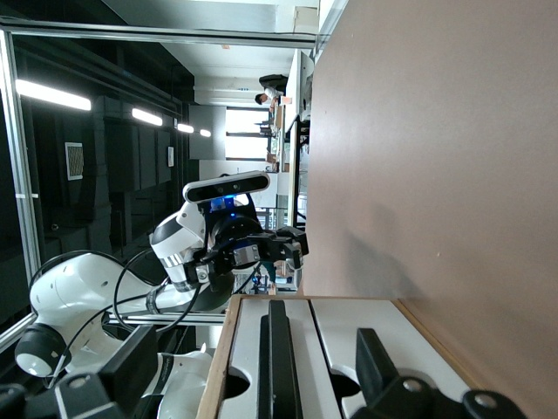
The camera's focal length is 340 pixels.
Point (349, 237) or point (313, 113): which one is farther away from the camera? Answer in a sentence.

The more distant is point (313, 113).

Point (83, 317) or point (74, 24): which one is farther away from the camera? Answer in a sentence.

The more distant is point (74, 24).

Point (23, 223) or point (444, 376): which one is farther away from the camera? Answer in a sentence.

The more distant is point (23, 223).

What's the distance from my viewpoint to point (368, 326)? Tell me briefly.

About 13.3 inches.

